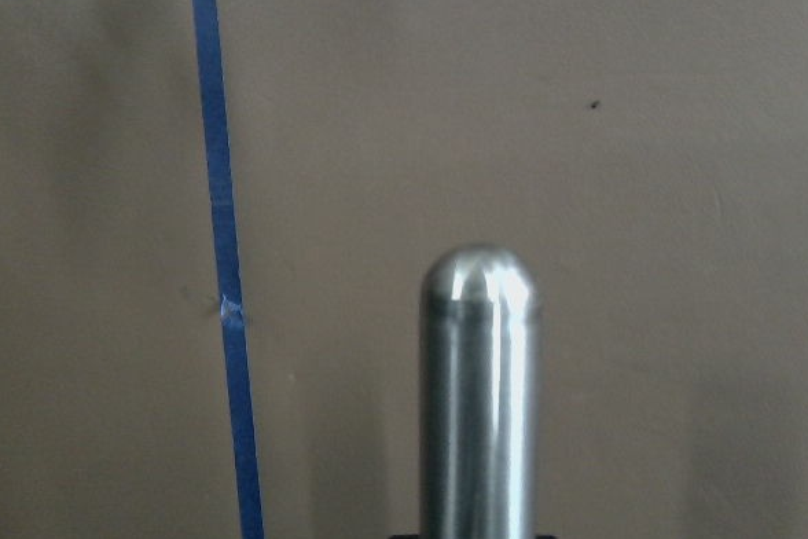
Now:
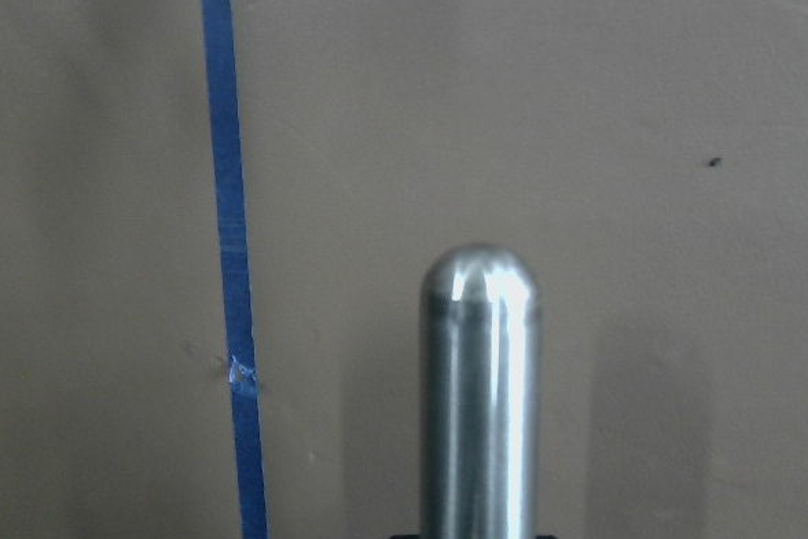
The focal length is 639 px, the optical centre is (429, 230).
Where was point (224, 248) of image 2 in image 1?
[214, 203]
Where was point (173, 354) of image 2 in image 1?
[172, 296]
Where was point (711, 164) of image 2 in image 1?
[592, 106]
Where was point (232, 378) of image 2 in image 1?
[223, 314]
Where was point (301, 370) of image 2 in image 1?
[280, 301]
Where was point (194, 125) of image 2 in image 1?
[187, 102]
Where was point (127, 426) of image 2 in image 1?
[132, 365]
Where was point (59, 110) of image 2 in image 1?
[74, 97]
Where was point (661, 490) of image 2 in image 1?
[575, 375]
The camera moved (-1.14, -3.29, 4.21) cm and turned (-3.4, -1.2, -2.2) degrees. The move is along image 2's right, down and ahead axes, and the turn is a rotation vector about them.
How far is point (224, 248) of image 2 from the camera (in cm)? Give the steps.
Match in image 1: (214, 203)
Lens distortion: small
With the camera's turn undone = (214, 203) rotated by (3.4, 1.2, 2.2) degrees = (230, 157)
Disparity in y = 157 - 248 = -91 px
Pixels from centre = 157 - 230 = -73 px
Depth = (focal length * move down - pixels from centre * move ahead) / disparity = (639 * (-3.29) - (-73) * 4.21) / (-91) = (-2102.31 - (-307.33)) / (-91) = -1794.98 / (-91) = 19.7 cm
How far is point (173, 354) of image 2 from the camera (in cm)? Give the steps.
Match in image 1: (172, 296)
Lens distortion: small
With the camera's turn undone = (172, 296) rotated by (3.4, 1.2, 2.2) degrees = (187, 248)
Disparity in y = 248 - 354 = -106 px
Pixels from centre = 248 - 230 = 18 px
Depth = (focal length * move down - pixels from centre * move ahead) / disparity = (639 * (-3.29) - 18 * 4.21) / (-106) = (-2102.31 - 75.78) / (-106) = -2178.09 / (-106) = 20.5 cm
